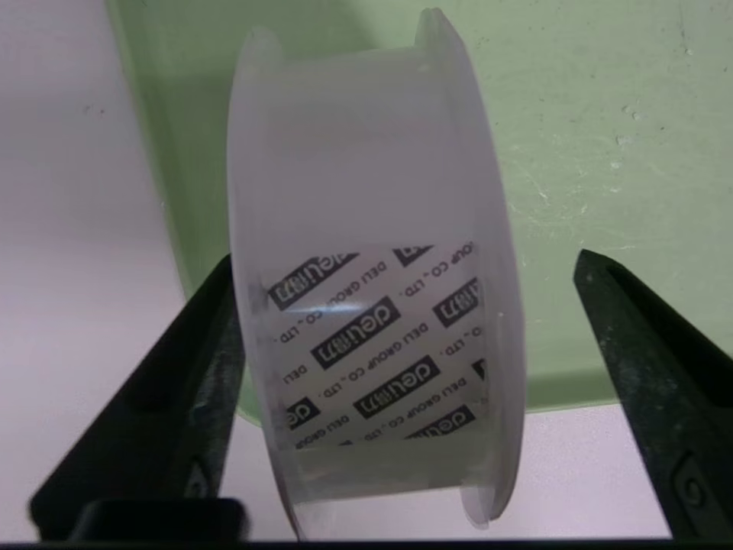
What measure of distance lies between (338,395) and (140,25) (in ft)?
0.418

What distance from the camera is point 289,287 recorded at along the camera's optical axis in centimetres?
6.6

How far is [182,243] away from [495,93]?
0.366ft

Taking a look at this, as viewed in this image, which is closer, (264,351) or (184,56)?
(264,351)

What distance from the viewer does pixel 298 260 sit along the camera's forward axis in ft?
0.213

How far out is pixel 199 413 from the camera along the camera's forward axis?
0.258 ft

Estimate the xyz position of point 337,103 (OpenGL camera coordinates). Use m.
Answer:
(-0.004, 0.024, -0.069)

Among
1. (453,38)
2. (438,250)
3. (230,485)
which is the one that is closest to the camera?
(438,250)

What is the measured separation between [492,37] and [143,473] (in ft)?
0.460

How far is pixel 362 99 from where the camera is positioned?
2.69 inches

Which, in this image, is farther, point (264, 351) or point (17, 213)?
point (17, 213)

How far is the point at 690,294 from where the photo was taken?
177 mm

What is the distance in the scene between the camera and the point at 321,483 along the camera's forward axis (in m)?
0.079

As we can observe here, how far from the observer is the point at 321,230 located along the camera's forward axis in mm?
64

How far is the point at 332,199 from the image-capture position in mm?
65

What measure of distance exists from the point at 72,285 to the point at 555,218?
0.546ft

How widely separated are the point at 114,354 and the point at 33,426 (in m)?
0.049

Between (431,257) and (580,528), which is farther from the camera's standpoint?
(580,528)

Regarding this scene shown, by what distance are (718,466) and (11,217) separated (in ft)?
0.642

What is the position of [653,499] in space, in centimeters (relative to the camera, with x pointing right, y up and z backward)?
(13.1, -10.3, -21.8)

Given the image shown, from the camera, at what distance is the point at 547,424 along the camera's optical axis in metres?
0.200

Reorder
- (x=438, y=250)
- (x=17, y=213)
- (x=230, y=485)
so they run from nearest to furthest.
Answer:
(x=438, y=250)
(x=17, y=213)
(x=230, y=485)

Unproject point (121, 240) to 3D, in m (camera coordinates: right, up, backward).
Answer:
(-0.082, 0.012, -0.165)
